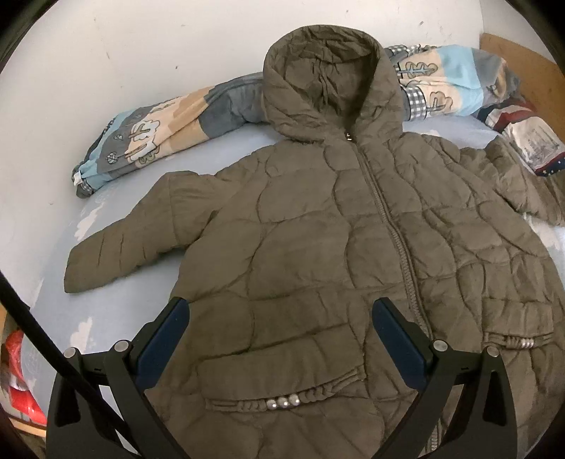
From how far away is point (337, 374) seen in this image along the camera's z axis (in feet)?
0.358

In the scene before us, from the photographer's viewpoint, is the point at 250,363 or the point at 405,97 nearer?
the point at 250,363

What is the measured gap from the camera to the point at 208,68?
73.8 cm

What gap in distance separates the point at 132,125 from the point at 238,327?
2.708ft

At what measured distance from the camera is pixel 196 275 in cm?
22.3

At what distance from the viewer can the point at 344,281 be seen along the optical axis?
7.09 inches

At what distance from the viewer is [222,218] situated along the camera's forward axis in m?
0.269

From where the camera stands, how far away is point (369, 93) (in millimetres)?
320

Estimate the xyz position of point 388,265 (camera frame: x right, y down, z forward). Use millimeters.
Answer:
(98, 26, 179)

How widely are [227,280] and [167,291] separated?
9.8cm

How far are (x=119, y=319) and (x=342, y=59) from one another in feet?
1.950

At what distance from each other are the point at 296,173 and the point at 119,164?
2.014 ft

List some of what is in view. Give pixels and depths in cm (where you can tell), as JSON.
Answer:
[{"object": "olive quilted hooded jacket", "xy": [339, 226], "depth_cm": 22.2}, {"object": "patchwork blanket", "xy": [148, 138], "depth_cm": 53.0}, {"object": "bed", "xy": [46, 282]}]

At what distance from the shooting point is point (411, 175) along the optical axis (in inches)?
10.47

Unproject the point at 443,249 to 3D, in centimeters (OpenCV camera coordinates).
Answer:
(15.8, 1.3, 16.9)

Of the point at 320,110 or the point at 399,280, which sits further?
the point at 320,110

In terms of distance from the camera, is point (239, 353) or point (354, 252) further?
point (354, 252)

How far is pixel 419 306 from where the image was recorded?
0.141 m
